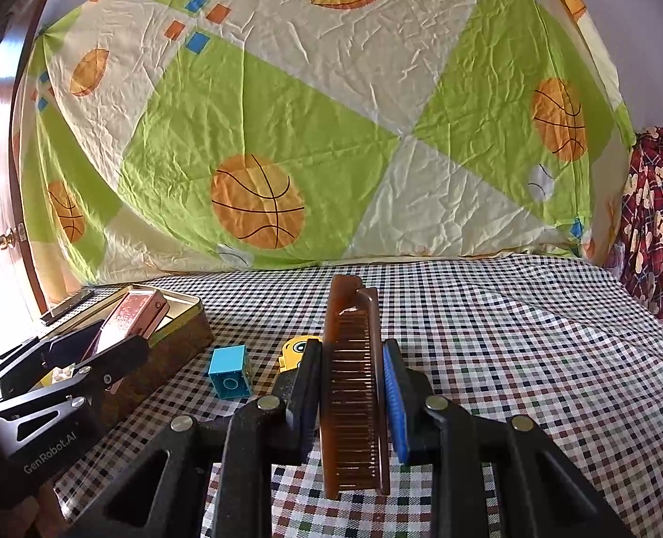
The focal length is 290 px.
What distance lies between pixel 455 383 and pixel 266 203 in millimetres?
366

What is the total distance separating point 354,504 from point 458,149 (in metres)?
0.46

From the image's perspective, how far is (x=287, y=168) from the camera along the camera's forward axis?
1.373ft

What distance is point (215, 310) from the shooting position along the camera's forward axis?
15.52 inches

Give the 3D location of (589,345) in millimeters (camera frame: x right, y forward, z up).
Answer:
(275, 208, -82)

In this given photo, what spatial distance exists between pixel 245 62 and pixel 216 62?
0.06 meters

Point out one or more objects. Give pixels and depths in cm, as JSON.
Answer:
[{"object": "brown comb", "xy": [353, 391], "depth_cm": 10.2}]

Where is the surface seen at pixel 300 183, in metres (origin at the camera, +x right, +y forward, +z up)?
(-0.049, 0.426, 0.131)

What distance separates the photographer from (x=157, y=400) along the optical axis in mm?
221

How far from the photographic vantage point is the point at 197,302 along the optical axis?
0.976 feet

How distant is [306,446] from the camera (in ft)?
0.23

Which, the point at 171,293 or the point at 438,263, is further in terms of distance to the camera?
the point at 438,263

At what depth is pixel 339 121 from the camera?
390 millimetres

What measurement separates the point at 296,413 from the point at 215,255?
478 millimetres

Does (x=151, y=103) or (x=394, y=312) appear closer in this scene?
(x=394, y=312)

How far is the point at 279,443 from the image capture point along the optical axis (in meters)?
0.07

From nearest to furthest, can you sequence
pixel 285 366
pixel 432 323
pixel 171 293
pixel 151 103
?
pixel 285 366
pixel 432 323
pixel 171 293
pixel 151 103

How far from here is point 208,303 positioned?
414 mm
